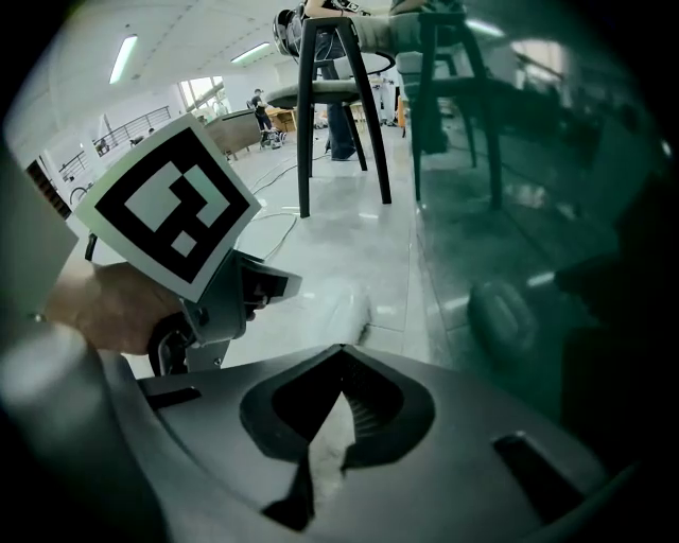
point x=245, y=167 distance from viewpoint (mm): 1391
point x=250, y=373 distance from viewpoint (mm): 61
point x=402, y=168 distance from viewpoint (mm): 837
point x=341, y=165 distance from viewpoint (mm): 926
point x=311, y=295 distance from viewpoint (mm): 374
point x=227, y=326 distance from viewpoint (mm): 75
